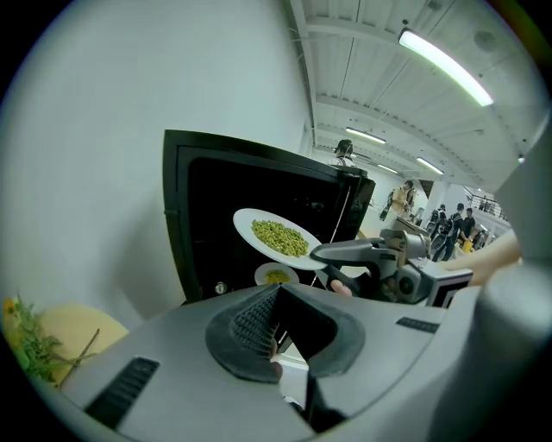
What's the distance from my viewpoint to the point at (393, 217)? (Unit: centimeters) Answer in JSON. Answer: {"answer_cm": 251.6}
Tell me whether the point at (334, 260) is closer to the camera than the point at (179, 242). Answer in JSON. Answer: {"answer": true}
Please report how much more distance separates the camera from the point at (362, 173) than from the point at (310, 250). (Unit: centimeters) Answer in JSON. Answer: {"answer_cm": 6.6}
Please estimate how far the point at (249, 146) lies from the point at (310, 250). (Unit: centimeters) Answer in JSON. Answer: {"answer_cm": 17.4}
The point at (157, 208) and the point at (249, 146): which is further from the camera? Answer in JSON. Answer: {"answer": "point at (157, 208)"}
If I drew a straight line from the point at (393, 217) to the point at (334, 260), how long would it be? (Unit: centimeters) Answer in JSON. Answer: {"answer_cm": 359.6}
